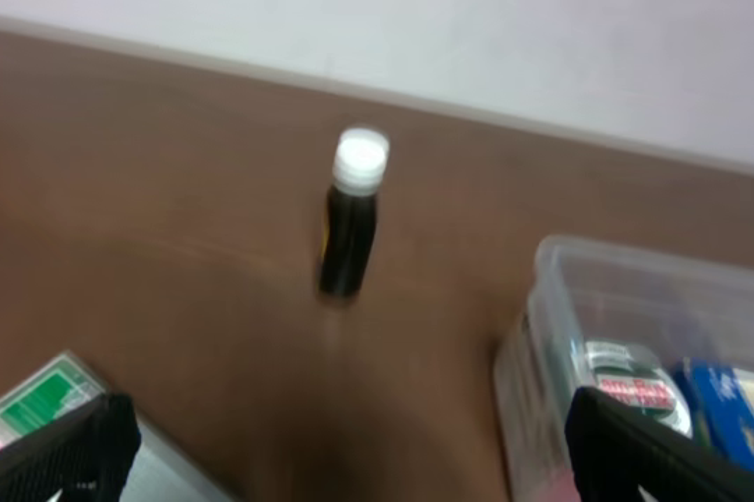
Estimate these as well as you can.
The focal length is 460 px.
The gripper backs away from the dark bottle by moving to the left.
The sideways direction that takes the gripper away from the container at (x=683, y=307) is left.
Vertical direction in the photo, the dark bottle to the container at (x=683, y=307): down.
